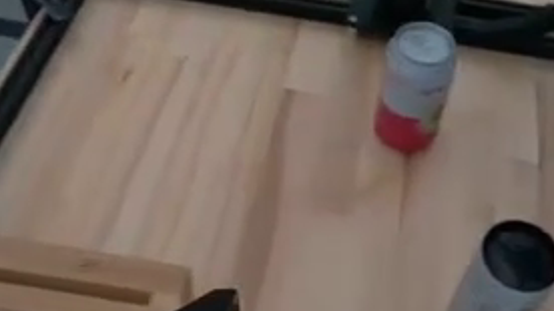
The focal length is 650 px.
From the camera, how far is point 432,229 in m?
0.602

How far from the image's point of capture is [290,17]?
79.1 cm

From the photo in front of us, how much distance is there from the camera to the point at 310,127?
683 millimetres

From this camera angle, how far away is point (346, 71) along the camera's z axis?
28.96 inches

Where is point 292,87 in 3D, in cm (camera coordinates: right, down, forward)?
(1.9, -7.3, 71.9)

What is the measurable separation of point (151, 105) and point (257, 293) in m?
0.246

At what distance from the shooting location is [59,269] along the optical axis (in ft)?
1.273

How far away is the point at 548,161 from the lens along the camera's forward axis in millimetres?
654

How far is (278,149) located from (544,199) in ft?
0.900

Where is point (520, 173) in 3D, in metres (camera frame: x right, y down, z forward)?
(0.252, 0.018, 0.645)

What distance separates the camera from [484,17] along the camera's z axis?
787 mm

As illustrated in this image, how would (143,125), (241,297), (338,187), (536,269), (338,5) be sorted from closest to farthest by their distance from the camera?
(536,269) < (241,297) < (338,187) < (143,125) < (338,5)

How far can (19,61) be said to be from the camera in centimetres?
72.5

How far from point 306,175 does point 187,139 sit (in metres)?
0.125

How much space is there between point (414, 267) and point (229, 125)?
0.241 meters

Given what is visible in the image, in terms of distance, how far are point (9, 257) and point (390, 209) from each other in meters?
0.344

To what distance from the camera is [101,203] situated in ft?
2.043

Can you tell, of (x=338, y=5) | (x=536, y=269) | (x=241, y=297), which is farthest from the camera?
(x=338, y=5)

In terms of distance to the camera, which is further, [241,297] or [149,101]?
[149,101]

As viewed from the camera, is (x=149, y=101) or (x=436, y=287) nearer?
(x=436, y=287)

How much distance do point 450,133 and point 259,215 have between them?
0.224 m

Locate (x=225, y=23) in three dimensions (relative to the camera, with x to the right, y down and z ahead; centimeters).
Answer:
(-5.5, -15.1, 78.4)
